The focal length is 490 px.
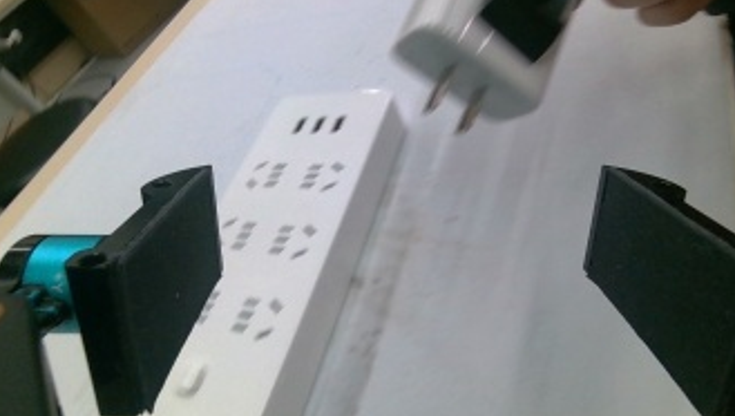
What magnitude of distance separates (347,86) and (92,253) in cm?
31.1

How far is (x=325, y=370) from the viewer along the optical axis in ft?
0.756

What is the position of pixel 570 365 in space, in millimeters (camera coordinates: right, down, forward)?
(81, 62, 196)

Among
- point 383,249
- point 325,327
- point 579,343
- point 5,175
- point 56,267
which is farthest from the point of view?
point 5,175

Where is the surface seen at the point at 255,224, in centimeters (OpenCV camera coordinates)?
(-6.1, 0.9, 26.4)

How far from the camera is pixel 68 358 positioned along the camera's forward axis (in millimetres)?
294

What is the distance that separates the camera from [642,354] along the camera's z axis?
18.9 centimetres

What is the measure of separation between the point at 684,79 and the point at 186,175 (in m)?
0.272

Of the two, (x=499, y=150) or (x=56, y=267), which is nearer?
(x=56, y=267)

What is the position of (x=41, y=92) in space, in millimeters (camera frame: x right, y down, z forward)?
(-1606, -566, 2324)

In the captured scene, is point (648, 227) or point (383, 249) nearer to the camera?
point (648, 227)

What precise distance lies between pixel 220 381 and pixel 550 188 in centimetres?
18.2

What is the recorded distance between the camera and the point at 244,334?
0.222 metres

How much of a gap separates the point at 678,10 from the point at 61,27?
2.852m

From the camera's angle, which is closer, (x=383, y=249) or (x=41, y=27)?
(x=383, y=249)

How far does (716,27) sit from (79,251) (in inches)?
13.22

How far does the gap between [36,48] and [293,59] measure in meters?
2.528

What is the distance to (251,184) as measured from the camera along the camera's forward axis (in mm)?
285

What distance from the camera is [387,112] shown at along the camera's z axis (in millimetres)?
288

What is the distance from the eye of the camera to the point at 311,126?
0.983 feet

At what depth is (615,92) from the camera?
271 mm

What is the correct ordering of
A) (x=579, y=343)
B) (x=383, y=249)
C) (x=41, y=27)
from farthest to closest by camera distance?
(x=41, y=27)
(x=383, y=249)
(x=579, y=343)

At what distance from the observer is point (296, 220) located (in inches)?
10.05
